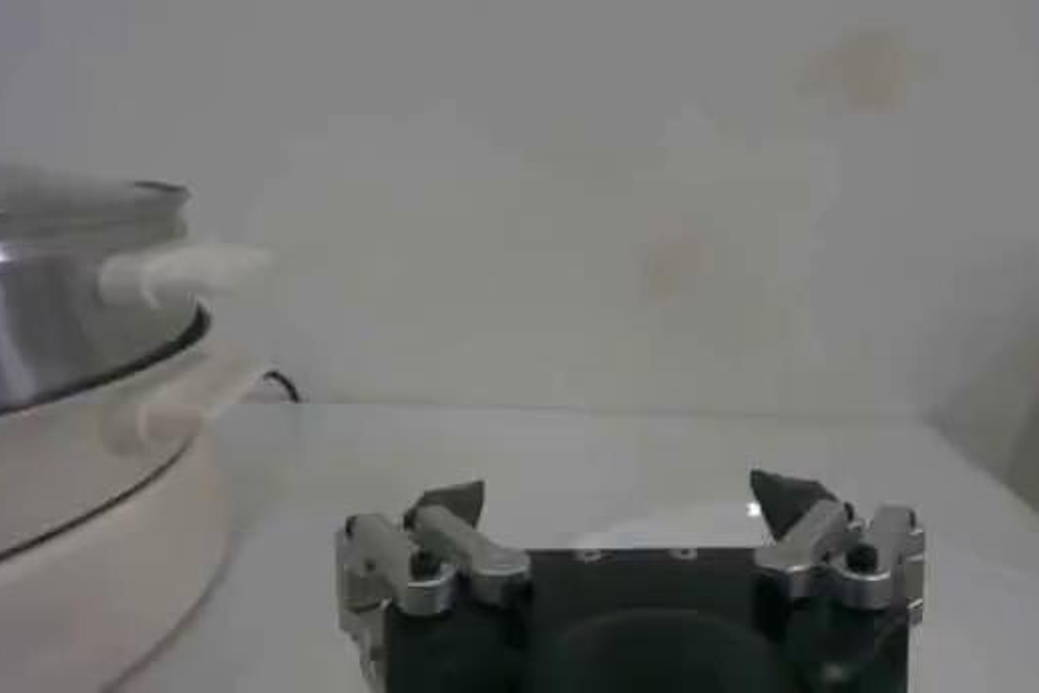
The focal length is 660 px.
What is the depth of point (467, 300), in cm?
61.1
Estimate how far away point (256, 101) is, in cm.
56.0
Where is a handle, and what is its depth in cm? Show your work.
Position in the image: (175, 274)
Edges: (98, 285), (271, 259)
Size in pixels = sqrt((271 - 98)^2 + (285 - 259)^2) = 175 px
Physical size ≈ 7.6 cm
Distance from the camera = focal length * physical size / size in pixels = 660 * 7.6 / 175 = 28.7 cm
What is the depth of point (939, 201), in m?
0.582
